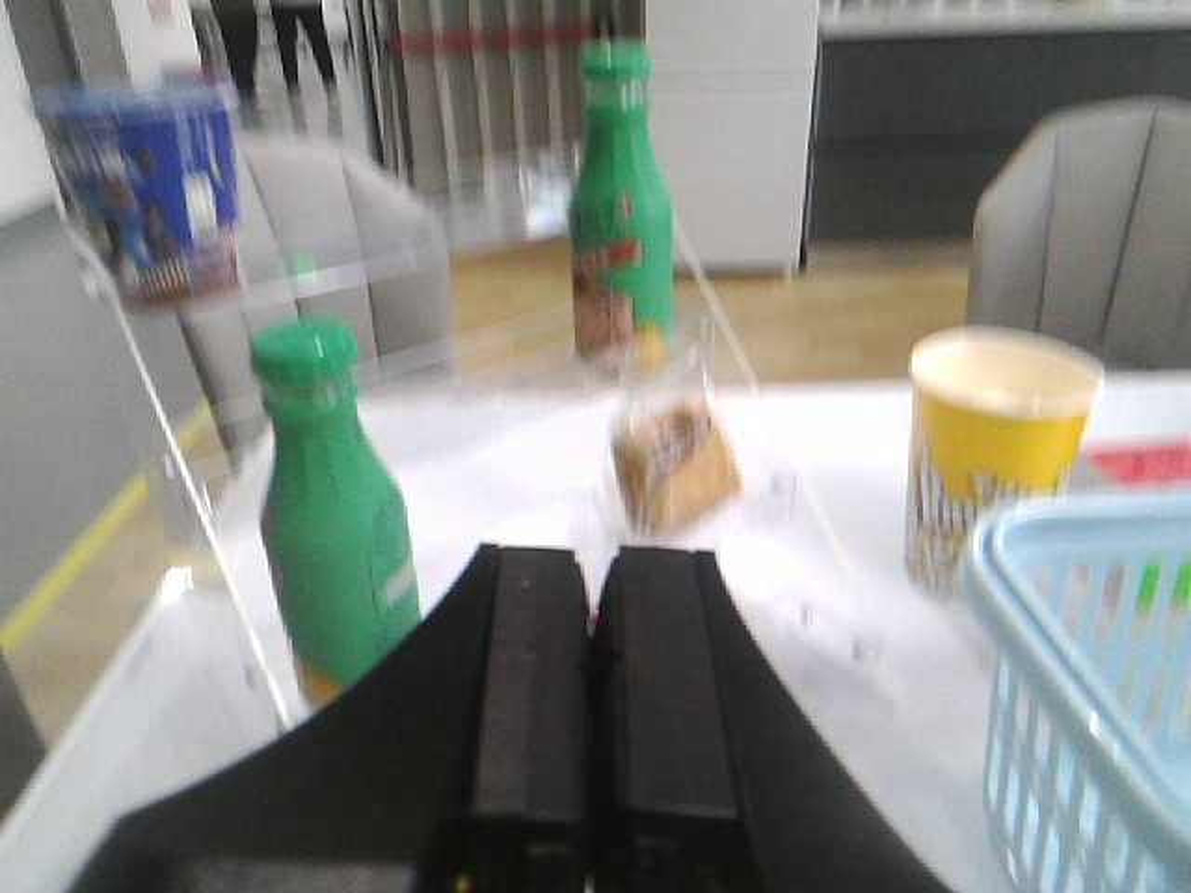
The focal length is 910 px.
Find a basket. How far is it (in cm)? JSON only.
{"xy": [1076, 581], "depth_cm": 46.4}
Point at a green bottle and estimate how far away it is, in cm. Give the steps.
Position in the image: (332, 521)
Edge pixels: (263, 522), (399, 491)
Apparent size = sqrt((399 - 263)^2 + (522 - 491)^2) = 139 px
True size ≈ 6.0 cm
Distance from the camera = focal length * true size / apparent size = 910 * 6.0 / 139 = 39.3 cm
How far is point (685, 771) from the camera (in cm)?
7.4
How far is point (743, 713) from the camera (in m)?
0.082
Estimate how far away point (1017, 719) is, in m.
0.435
